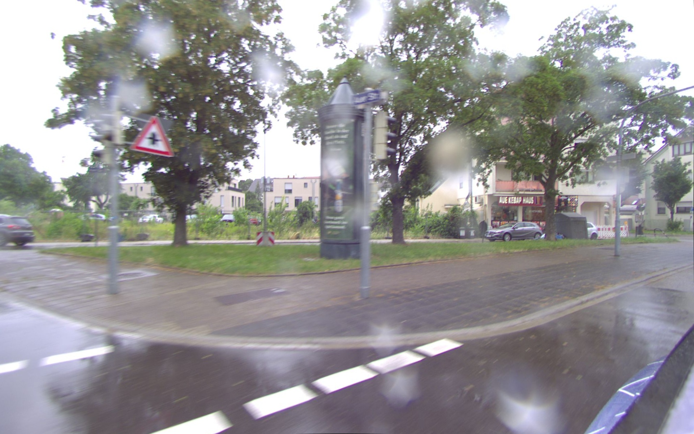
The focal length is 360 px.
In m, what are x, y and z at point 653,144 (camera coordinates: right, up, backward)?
(17.15, 3.64, -19.76)

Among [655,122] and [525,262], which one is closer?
[525,262]

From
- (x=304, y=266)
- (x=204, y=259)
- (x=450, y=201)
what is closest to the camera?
(x=304, y=266)

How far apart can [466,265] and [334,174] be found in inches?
173

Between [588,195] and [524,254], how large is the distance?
88.8 feet

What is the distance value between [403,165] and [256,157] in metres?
5.85

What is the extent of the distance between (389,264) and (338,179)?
2825 mm

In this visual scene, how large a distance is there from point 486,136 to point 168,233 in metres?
36.3

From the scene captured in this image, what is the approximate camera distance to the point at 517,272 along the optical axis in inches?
345

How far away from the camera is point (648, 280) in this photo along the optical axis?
27.3ft

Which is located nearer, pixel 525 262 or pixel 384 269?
pixel 384 269

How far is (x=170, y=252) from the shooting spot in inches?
471

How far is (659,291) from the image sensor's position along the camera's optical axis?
23.2ft

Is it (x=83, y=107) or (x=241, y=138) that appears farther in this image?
(x=241, y=138)

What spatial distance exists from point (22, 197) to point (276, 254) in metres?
88.3

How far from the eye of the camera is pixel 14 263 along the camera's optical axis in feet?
34.5

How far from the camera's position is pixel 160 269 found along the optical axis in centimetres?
887

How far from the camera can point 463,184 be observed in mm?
40677

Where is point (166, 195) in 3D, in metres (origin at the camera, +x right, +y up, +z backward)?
(-6.48, 0.63, -13.24)

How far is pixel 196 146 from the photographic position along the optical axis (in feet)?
40.9

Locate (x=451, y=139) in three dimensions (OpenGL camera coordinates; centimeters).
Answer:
(522, 336, -1714)

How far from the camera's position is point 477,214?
29.8 meters

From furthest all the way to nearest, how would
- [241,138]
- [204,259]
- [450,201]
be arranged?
[450,201], [241,138], [204,259]
